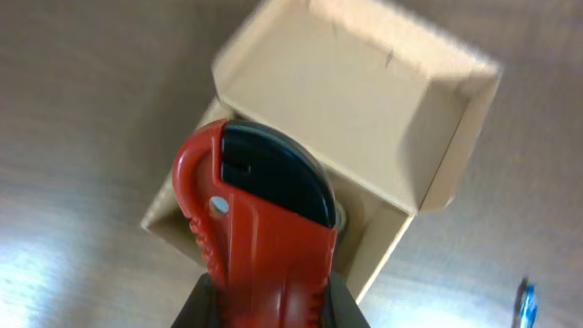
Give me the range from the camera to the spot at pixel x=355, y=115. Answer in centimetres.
roughly 30.5 cm

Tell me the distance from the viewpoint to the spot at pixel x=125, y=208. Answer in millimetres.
roughly 395 mm

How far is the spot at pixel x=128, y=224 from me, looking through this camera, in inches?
roughly 15.5 in

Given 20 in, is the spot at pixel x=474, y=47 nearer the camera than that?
yes

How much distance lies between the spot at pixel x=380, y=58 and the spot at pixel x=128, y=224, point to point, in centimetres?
roughly 33.4 cm

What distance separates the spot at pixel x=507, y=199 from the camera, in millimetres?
roughly 377 mm

